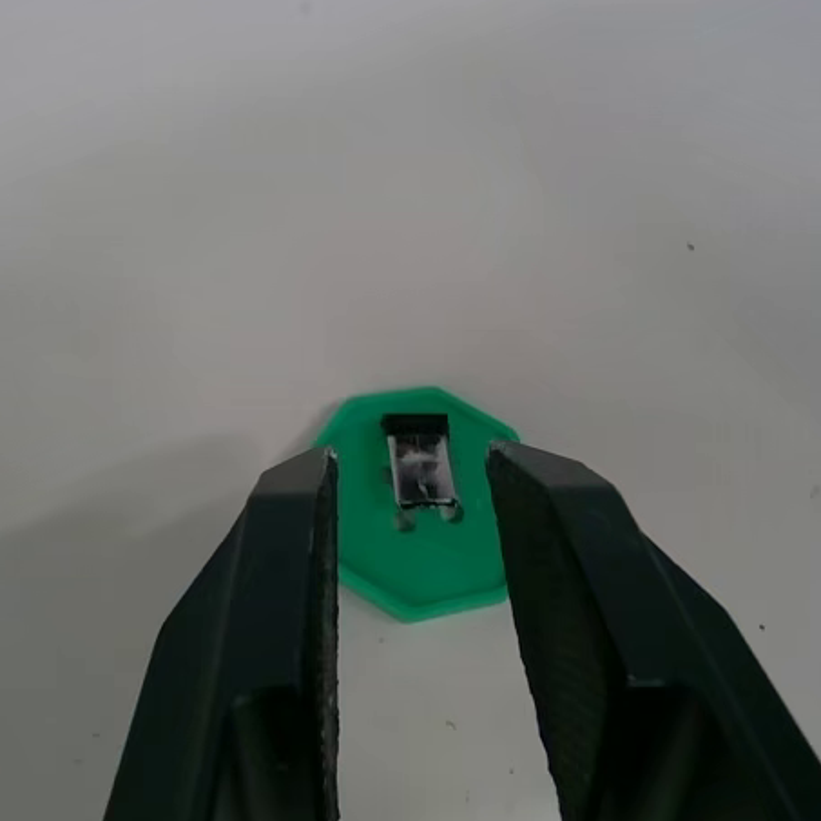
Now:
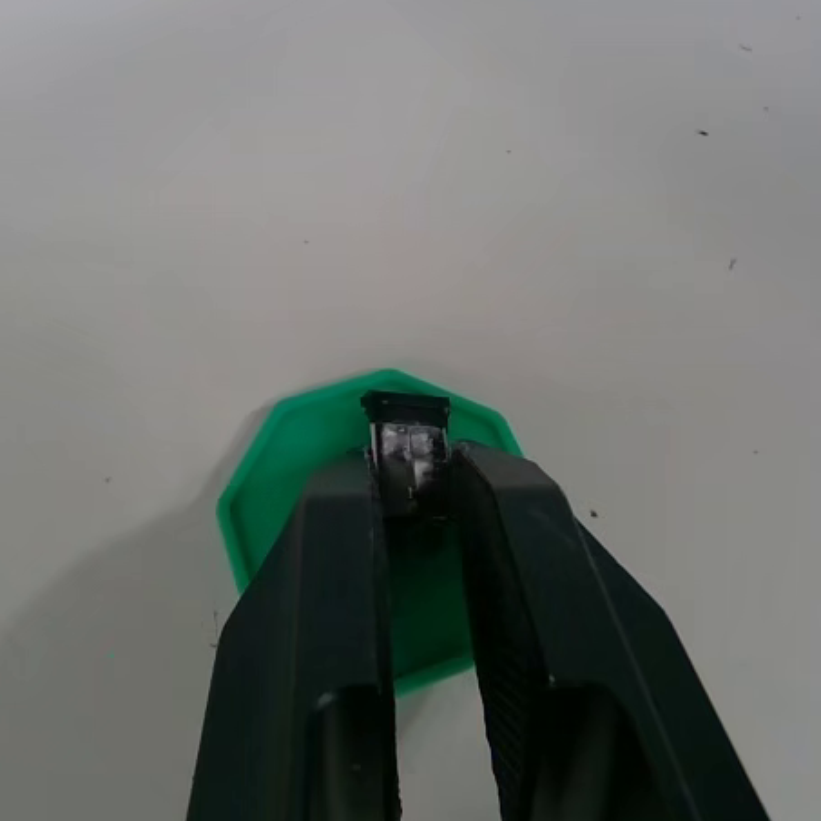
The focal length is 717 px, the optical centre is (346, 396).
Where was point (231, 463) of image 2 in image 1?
[306, 441]
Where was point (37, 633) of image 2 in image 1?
[148, 545]
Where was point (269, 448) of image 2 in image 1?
[338, 432]
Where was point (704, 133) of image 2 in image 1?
[691, 247]
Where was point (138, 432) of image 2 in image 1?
[236, 409]
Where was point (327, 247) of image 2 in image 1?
[391, 292]
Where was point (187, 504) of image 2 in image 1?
[270, 467]
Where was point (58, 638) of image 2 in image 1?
[165, 550]
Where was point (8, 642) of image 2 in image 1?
[125, 548]
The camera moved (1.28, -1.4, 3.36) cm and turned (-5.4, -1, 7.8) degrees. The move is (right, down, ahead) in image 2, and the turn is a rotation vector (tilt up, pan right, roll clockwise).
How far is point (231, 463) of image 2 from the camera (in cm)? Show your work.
In image 1: (306, 441)
Lens distortion: small
With the camera's turn undone = (306, 441) rotated by (5.4, 1, -7.8) degrees = (320, 378)
Parallax in x = 320 − 231 = 89 px
Pixels from centre = 320 − 346 = -26 px
Depth = (focal length × move right − pixels from centre × move ahead) / parallax = (717 × 1.28 − (-26) × 3.36) / 89 = (917.76 − (-87.36)) / 89 = 1005.12 / 89 = 11.3 cm
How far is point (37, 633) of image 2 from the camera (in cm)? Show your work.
In image 1: (148, 545)
Lens distortion: small
With the camera's turn undone = (148, 545) rotated by (5.4, 1, -7.8) degrees = (182, 499)
Parallax in x = 182 − 37 = 145 px
Pixels from centre = 182 − 346 = -164 px
Depth = (focal length × move right − pixels from centre × move ahead) / parallax = (717 × 1.28 − (-164) × 3.36) / 145 = (917.76 − (-551.04)) / 145 = 1468.8 / 145 = 10.1 cm
